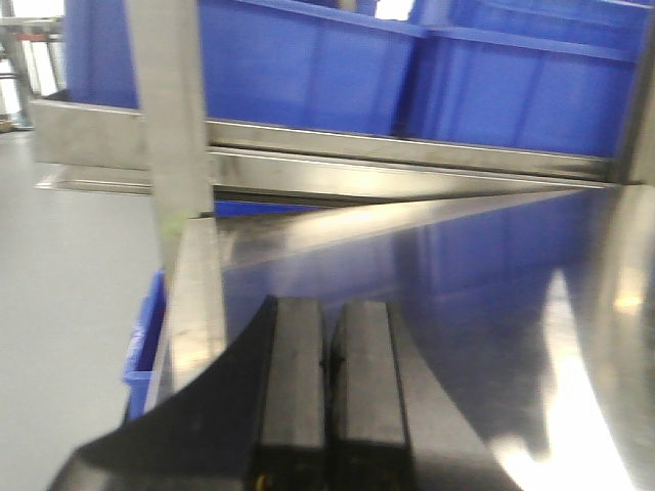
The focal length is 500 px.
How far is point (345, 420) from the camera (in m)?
0.076
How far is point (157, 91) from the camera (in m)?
0.503
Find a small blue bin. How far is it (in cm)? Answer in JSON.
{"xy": [496, 89], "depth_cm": 69.1}
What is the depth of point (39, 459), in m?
1.836
